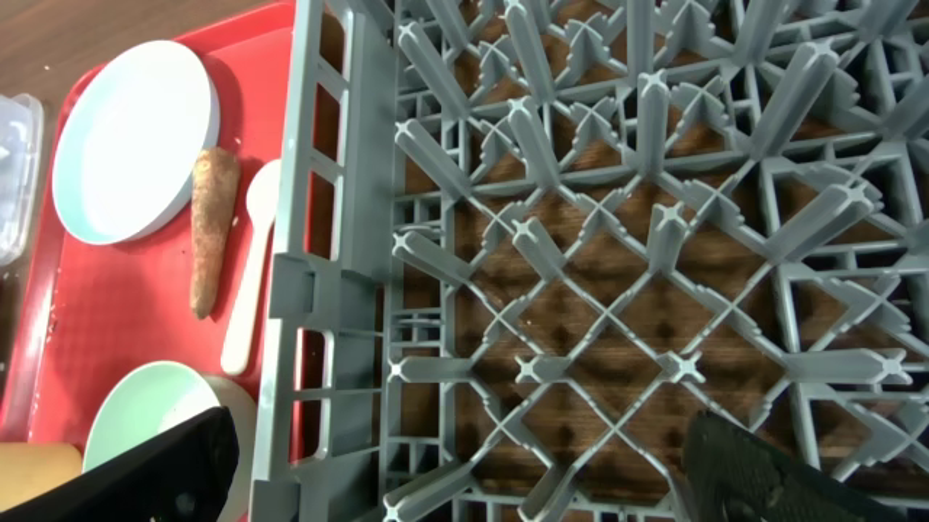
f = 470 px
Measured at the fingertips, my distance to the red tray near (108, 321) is 16.1 inches.
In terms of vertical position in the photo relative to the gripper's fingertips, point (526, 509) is further down.
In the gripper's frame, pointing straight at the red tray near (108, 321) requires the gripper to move down.
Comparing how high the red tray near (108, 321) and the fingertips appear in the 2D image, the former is higher.
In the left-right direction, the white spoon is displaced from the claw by 5.8 inches to the left.
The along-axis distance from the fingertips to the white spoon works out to 10.3 inches.
